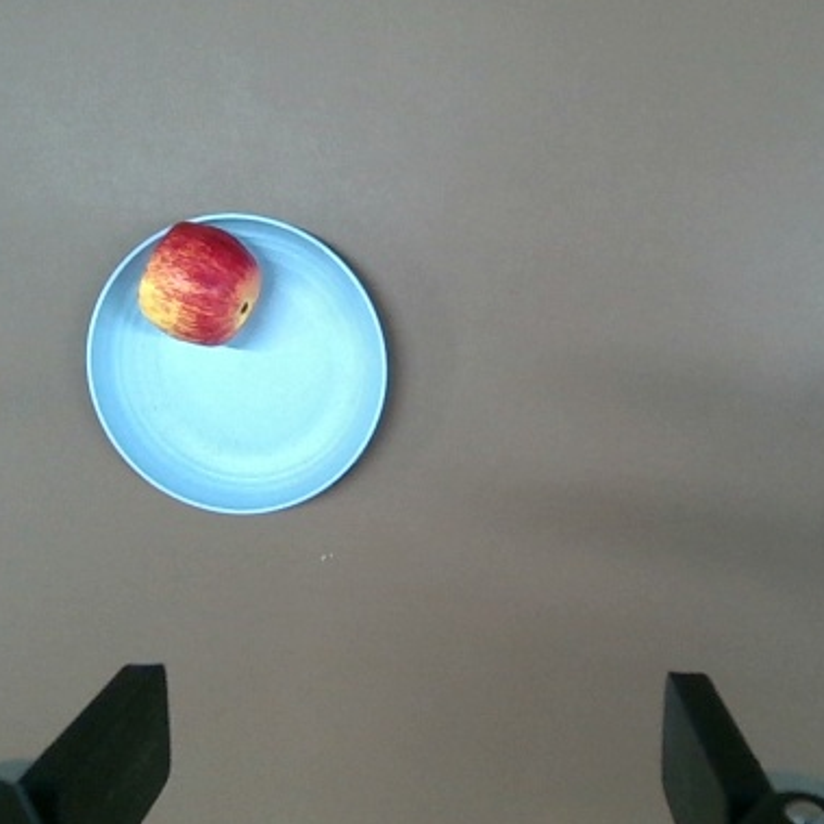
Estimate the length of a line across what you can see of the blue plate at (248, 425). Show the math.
Real size: about 20.0 cm
Opposite edges: (88, 364), (385, 364)
Apparent size = 385 - 88 = 297 px
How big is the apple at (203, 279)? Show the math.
Real size: about 7.2 cm
Opposite edges: (174, 337), (227, 232)
Apparent size = sqrt((227 - 174)^2 + (337 - 232)^2) = 118 px
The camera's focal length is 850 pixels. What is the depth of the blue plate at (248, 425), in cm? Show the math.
Distance = focal length * real size / apparent size = 850 * 20.0 / 297 = 57.2 cm
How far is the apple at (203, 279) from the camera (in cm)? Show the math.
Distance = focal length * real size / apparent size = 850 * 7.2 / 118 = 51.9 cm
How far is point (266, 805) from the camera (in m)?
0.635
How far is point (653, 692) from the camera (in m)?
0.618
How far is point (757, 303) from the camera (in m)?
0.574
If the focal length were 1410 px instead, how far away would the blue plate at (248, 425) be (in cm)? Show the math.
Distance = focal length * real size / apparent size = 1410 * 20.0 / 297 = 94.9 cm
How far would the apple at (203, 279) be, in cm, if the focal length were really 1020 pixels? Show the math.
Distance = focal length * real size / apparent size = 1020 * 7.2 / 118 = 62.2 cm
